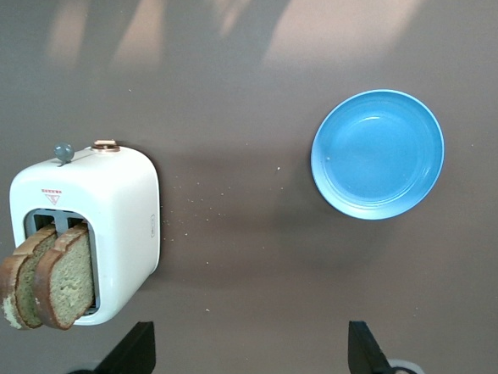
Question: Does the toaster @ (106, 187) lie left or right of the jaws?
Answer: left

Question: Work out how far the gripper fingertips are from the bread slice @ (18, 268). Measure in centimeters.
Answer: 32.8 centimeters

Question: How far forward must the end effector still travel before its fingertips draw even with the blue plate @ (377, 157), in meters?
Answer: 0.361 meters

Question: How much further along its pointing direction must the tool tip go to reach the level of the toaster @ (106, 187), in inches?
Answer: 9.4 inches

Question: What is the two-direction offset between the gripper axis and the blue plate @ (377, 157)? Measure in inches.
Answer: right 6.8 inches / up 4.1 inches

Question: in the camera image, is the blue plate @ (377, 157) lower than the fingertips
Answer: no

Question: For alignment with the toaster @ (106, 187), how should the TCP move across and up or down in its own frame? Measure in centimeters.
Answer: left 19.4 centimeters / up 6.1 centimeters

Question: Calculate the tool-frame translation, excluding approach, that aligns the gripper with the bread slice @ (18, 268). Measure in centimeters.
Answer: left 26.8 centimeters / down 2.5 centimeters

